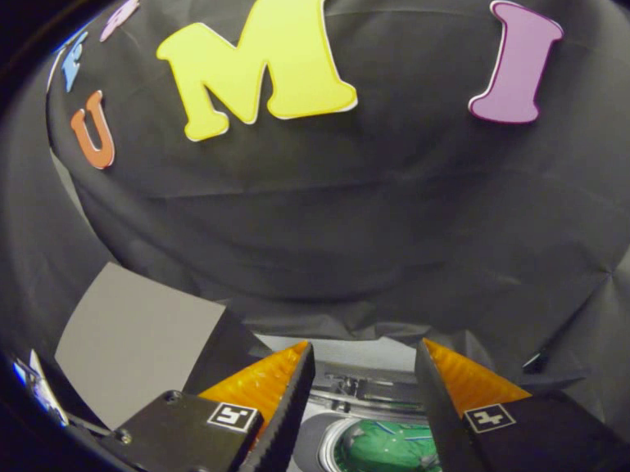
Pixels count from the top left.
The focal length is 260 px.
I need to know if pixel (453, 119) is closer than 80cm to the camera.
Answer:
yes
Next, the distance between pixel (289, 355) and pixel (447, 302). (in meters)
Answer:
roughly 0.76m
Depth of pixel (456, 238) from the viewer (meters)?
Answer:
roughly 0.54m
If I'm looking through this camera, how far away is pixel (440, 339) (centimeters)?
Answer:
roughly 86cm
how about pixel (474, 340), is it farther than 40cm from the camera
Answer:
yes
